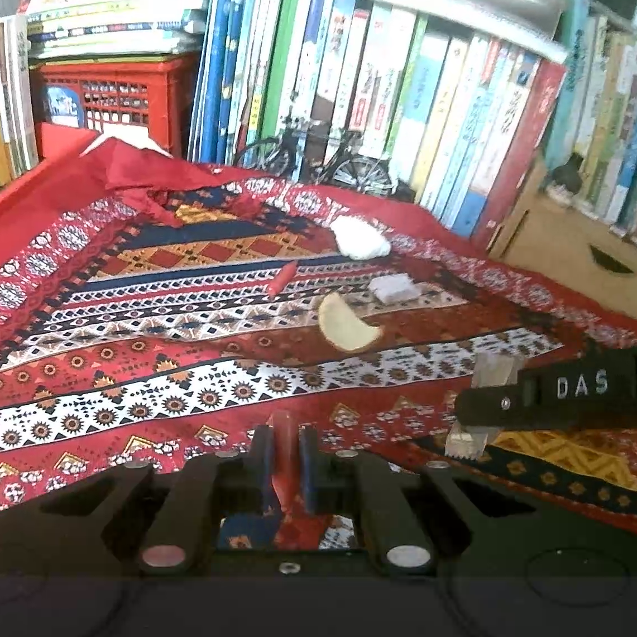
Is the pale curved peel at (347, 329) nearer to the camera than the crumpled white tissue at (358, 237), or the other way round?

the pale curved peel

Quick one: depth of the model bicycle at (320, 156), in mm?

417 mm or so.

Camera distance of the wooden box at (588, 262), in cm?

35.8 cm, roughly.

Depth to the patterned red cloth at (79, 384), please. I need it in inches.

The camera is 10.4 in from the patterned red cloth at (79, 384).

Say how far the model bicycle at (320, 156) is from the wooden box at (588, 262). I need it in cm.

~31.3 cm

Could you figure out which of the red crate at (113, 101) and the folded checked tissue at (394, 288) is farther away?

The red crate, I'd say.

